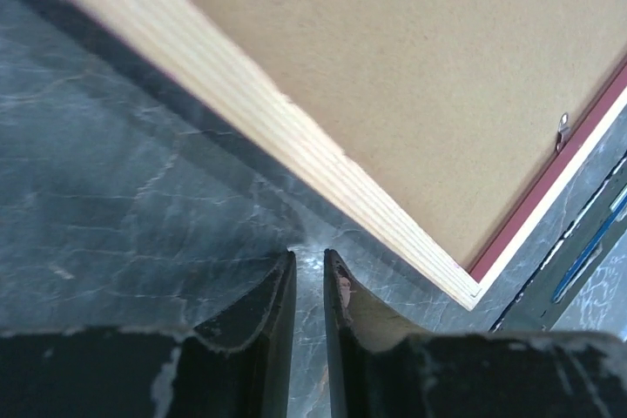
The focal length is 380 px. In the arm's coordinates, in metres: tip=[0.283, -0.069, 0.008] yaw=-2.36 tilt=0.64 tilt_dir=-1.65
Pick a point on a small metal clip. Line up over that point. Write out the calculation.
Small metal clip: pixel (563, 130)
Spot straight below the gripper: (300, 250)
Offset right in the image: about 0.169 m
Offset up in the image: about 0.027 m
Image right, in the arm's axes = (cos(yaw), sin(yaw)) = (cos(-2.36), sin(-2.36)) = (-0.710, -0.704)
Image up, in the arm's axes = (-sin(yaw), cos(yaw)) = (0.704, -0.710)
Move = offset right * image right + offset up * image up = 0.169 * (-0.710, -0.704) + 0.027 * (0.704, -0.710) = (-0.101, -0.138) m
New position = tip + move = (0.283, -0.069) + (-0.101, -0.138) = (0.182, -0.207) m
Length of the move = sqrt((-0.101)^2 + (-0.138)^2) = 0.171 m
Lined up to begin with (within 0.02 m)? 0.171 >= 0.02, so no
